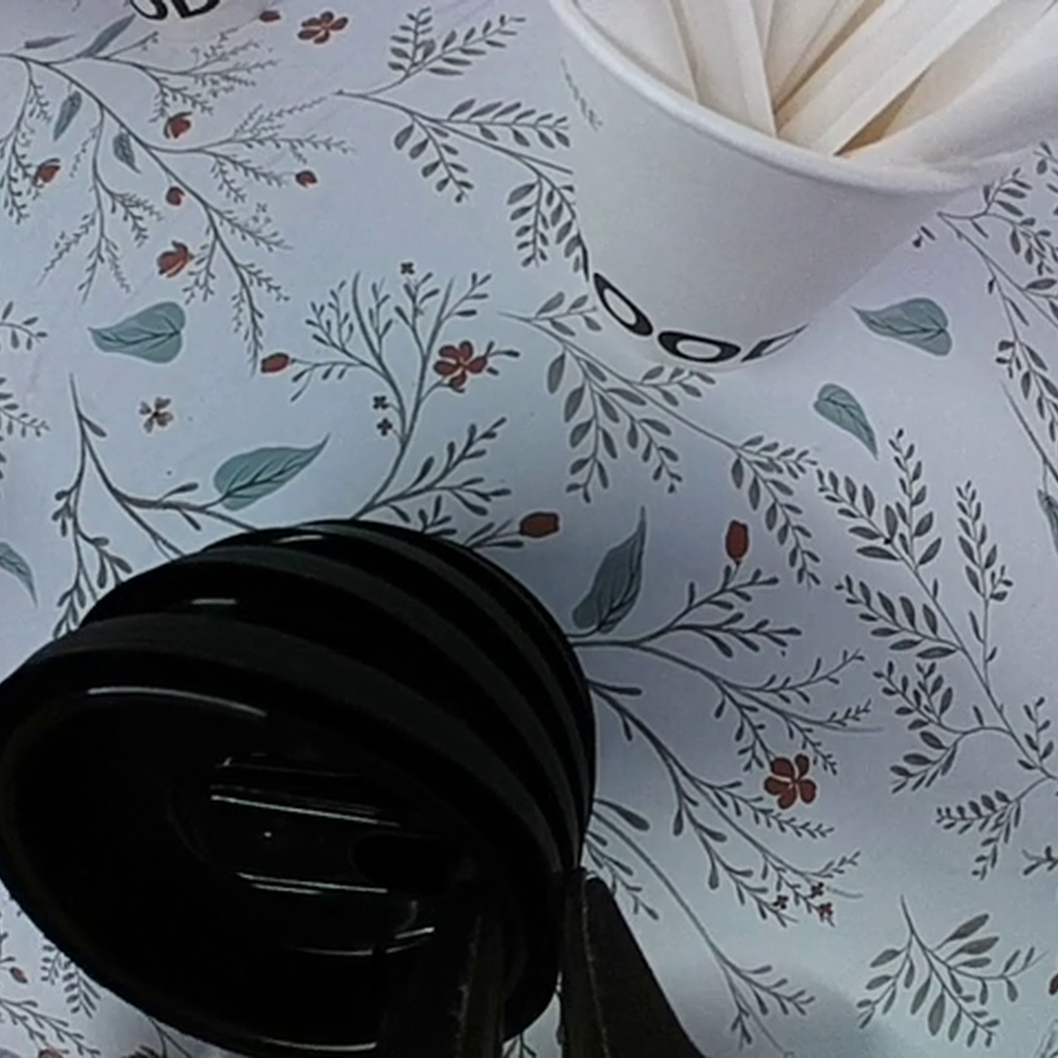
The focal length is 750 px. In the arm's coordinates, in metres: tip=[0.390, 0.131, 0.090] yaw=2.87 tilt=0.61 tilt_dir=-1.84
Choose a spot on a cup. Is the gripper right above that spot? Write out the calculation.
Cup: pixel (728, 232)
Where the gripper would land: (528, 908)
Offset right in the picture ≈ 0.034 m
Offset up in the picture ≈ 0.100 m
Picture right, in the arm's axes = (cos(yaw), sin(yaw)) = (cos(2.87), sin(2.87)) = (-0.963, 0.268)
Picture up, in the arm's axes = (-sin(yaw), cos(yaw)) = (-0.268, -0.963)
Move = offset right × picture right + offset up × picture up = 0.034 × (-0.963, 0.268) + 0.100 × (-0.268, -0.963) = (-0.060, -0.087) m
Goal = tip + move = (0.390, 0.131) + (-0.060, -0.087) = (0.330, 0.044) m
Distance to move = √((-0.060)² + (-0.087)²) = 0.106 m
Lined up (within 0.02 m)? 0.106 ≥ 0.02, so no
